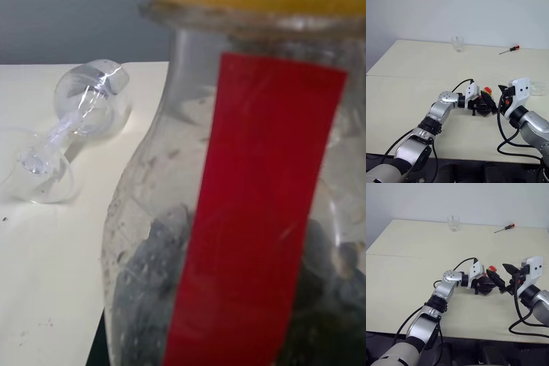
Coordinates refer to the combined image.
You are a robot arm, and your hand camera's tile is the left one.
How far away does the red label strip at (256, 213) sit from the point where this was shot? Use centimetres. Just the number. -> 10.0
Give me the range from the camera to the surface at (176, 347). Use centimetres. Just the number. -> 7.9
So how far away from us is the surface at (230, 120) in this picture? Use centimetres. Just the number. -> 10.9
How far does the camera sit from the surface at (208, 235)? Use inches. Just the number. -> 3.8
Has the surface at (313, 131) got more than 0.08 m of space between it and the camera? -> Yes.
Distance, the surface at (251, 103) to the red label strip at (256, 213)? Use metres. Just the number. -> 0.040
